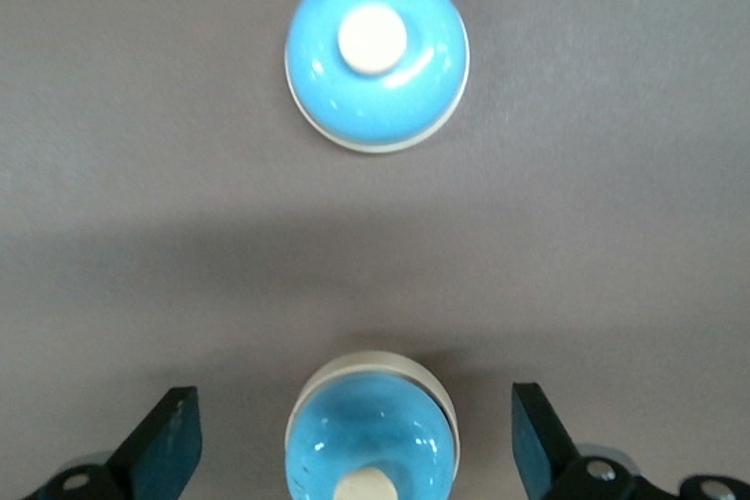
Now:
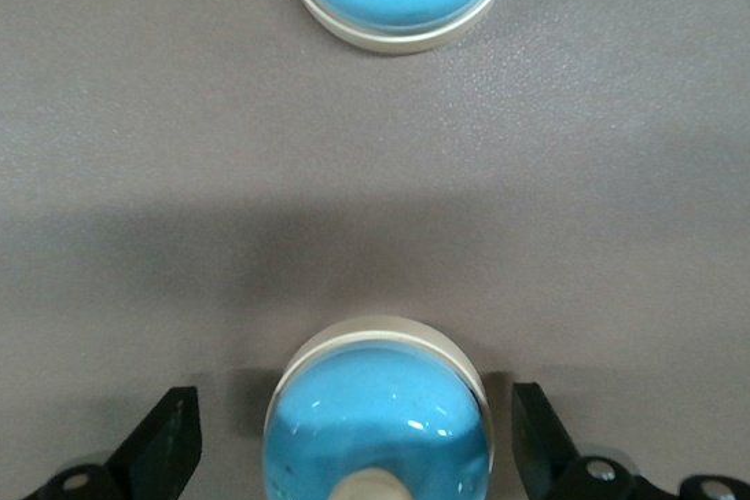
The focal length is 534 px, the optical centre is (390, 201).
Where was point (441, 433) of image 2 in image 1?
[417, 441]
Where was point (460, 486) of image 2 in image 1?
[432, 480]
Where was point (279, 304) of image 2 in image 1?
[294, 343]
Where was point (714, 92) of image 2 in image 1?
[622, 175]
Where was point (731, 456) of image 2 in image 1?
[645, 451]
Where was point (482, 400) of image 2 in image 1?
[449, 414]
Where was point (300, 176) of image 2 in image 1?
[308, 246]
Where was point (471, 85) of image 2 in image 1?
[437, 174]
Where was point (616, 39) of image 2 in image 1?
[545, 136]
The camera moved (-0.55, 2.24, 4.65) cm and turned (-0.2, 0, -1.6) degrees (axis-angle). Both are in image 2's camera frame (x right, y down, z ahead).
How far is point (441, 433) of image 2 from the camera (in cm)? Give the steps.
In image 1: (417, 441)
Lens distortion: small
Corrected for the turn = (417, 441) rotated by (0.2, 0, 1.6) degrees = (410, 439)
Shift in x = 410 − 441 = -31 px
Pixels from centre = 410 − 390 = 20 px
Depth = (focal length × move right − pixels from centre × move ahead) / shift = (534 × (-0.55) − 20 × 4.65) / (-31) = (-293.7 − 93) / (-31) = -386.7 / (-31) = 12.5 cm
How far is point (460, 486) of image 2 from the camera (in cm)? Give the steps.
In image 1: (432, 480)
Lens distortion: small
Corrected for the turn = (432, 480) rotated by (0.2, 0, 1.6) degrees = (424, 479)
Shift in x = 424 − 460 = -36 px
Pixels from centre = 424 − 390 = 34 px
Depth = (focal length × move right − pixels from centre × move ahead) / shift = (534 × (-0.55) − 34 × 4.65) / (-36) = (-293.7 − 158.1) / (-36) = -451.8 / (-36) = 12.6 cm
